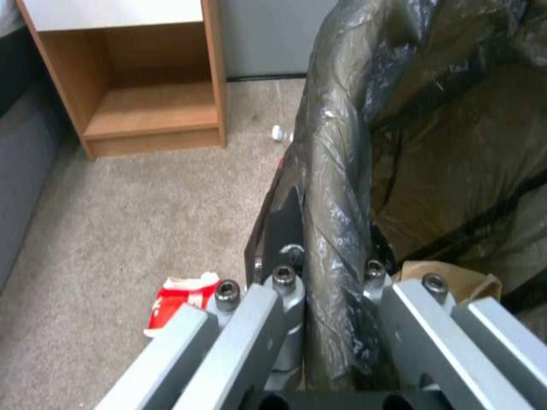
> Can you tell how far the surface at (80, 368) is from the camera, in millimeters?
The depth is 466 millimeters.
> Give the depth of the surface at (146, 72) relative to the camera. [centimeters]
Its depth is about 91.7 centimeters.
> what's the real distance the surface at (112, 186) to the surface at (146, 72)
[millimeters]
My estimate is 357 millimeters.
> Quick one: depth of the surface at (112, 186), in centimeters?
71.5 centimeters.
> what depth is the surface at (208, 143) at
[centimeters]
That's 79.9 centimeters.
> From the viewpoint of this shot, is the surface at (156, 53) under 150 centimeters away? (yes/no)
yes
